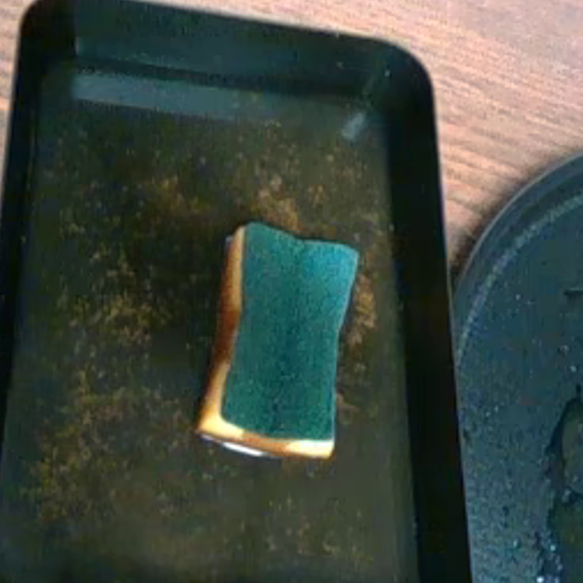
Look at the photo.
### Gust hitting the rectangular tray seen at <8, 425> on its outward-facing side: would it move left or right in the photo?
right

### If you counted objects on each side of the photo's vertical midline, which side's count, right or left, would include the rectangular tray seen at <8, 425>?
left

